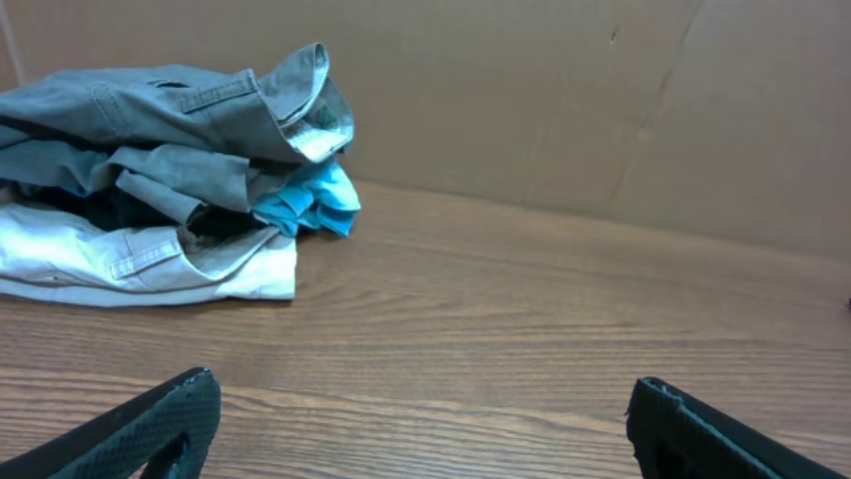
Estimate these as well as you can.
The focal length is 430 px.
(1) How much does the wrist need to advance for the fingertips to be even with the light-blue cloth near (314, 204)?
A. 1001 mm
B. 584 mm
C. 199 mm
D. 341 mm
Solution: D.
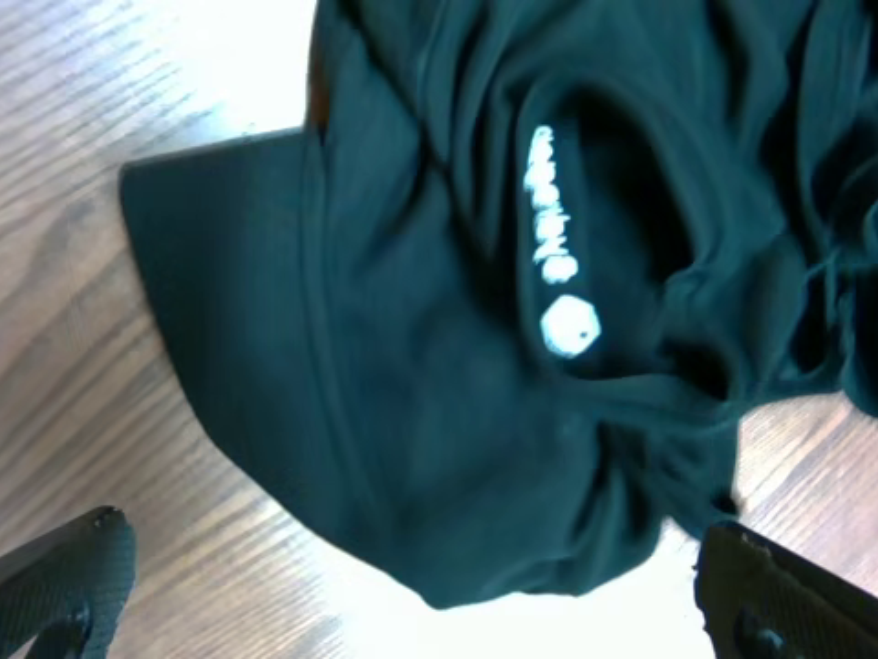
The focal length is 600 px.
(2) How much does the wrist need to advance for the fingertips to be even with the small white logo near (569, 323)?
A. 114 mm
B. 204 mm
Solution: A.
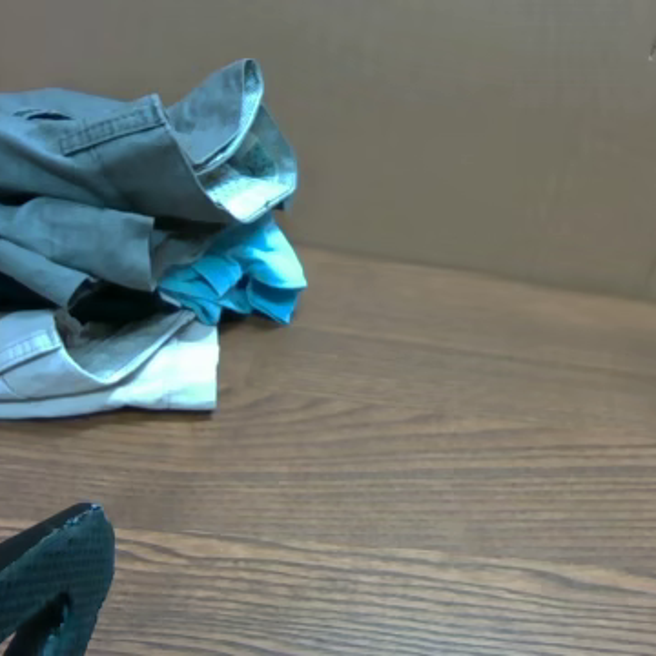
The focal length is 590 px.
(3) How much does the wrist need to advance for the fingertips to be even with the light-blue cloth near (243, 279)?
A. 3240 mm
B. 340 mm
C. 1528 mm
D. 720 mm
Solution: B.
